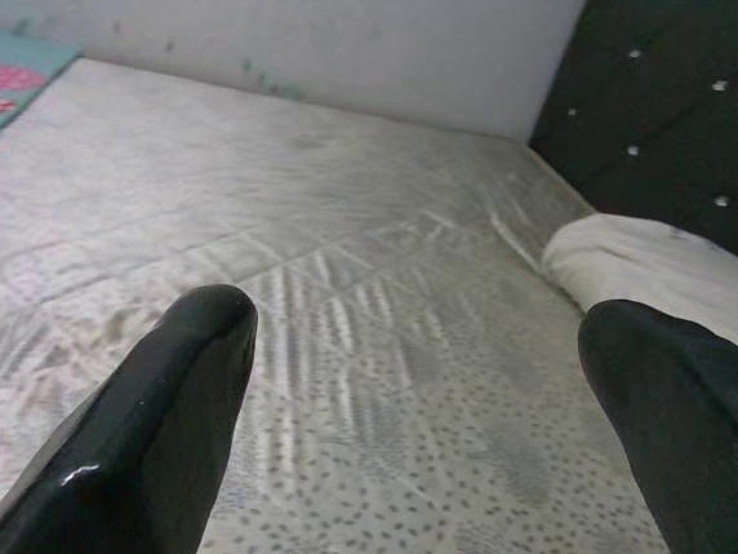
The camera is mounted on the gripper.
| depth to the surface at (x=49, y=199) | 0.789 m. |
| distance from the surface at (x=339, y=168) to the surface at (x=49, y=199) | 0.555 m. |
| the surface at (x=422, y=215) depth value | 1.052 m. |
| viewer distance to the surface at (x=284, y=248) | 0.824 m. |
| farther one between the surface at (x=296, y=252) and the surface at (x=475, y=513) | The surface at (x=296, y=252). |
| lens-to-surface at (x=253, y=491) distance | 0.479 m. |
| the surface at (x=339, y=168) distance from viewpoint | 1.142 m. |
